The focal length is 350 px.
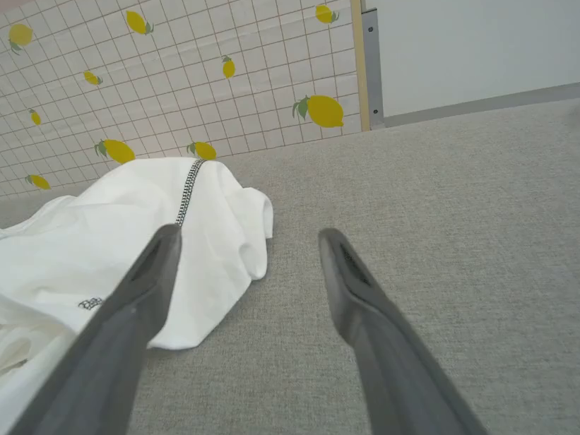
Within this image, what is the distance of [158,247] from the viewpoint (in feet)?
0.303

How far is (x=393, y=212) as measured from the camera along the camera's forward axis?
0.256m

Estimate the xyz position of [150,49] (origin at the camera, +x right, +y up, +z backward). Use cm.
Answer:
(-32.7, 39.9, -77.2)

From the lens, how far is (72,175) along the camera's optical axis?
3.258ft

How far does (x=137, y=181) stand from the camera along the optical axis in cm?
27.1

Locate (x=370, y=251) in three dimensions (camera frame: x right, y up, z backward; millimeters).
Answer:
(48, -20, -225)

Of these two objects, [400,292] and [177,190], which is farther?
[177,190]

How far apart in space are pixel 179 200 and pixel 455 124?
27.6cm

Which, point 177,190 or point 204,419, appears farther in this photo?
point 177,190

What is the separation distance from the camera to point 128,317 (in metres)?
0.072

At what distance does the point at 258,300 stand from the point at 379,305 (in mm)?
135

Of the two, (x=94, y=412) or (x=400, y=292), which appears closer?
(x=94, y=412)

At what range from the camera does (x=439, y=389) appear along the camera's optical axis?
0.067 metres

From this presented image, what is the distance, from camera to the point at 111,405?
2.40 inches

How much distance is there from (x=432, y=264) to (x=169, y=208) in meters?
0.183

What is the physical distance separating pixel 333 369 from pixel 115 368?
12.7cm

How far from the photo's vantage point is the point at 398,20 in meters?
0.893

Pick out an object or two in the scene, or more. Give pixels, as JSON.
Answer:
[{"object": "garment", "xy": [68, 254]}]
